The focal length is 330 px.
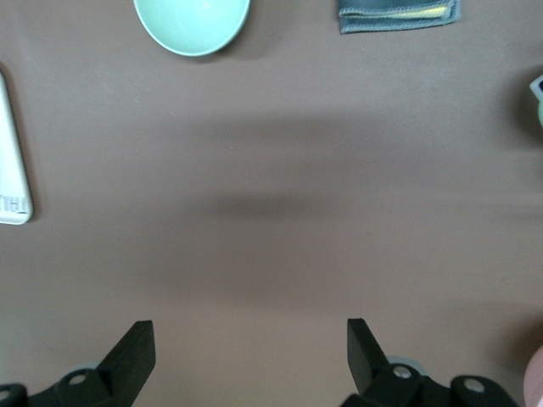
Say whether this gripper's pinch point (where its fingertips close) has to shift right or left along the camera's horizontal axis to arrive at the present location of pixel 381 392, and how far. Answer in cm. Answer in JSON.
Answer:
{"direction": "right", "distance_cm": 4.2}

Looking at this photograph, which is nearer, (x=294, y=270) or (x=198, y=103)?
(x=198, y=103)

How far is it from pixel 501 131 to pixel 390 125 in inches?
4.82

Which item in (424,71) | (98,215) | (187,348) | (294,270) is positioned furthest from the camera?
(187,348)

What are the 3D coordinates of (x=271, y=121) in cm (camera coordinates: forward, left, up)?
(42.6, 0.3, 10.8)

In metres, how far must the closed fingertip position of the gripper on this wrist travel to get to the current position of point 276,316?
0.367

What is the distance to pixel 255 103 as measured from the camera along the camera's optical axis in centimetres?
42.4

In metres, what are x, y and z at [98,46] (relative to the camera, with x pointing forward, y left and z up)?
(0.448, 0.241, 0.219)

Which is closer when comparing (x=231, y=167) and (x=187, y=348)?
(x=231, y=167)

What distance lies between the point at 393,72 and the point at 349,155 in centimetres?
10.7

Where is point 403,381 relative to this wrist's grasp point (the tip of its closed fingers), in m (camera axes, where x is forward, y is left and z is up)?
(-0.065, -0.050, 0.006)

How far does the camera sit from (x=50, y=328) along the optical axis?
63.7 centimetres

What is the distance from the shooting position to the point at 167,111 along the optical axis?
0.453m

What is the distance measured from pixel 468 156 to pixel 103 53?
0.494 meters

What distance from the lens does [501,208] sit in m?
0.395

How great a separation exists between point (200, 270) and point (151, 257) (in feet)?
0.283

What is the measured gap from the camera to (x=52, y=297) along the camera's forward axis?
61.0 centimetres

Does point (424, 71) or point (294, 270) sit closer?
point (424, 71)

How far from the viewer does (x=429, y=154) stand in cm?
39.6

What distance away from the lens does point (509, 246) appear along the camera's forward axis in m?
0.406

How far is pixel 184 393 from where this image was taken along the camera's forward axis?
1.992 feet

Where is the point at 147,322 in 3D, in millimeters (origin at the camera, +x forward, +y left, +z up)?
(143, 55, -52)

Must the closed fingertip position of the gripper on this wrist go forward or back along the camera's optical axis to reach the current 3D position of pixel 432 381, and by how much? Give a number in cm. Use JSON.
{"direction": "back", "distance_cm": 5.6}

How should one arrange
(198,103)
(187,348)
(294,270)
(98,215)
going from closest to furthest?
1. (198,103)
2. (294,270)
3. (98,215)
4. (187,348)

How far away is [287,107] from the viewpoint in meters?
0.417

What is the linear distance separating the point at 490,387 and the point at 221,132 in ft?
1.328

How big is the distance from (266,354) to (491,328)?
0.330 meters
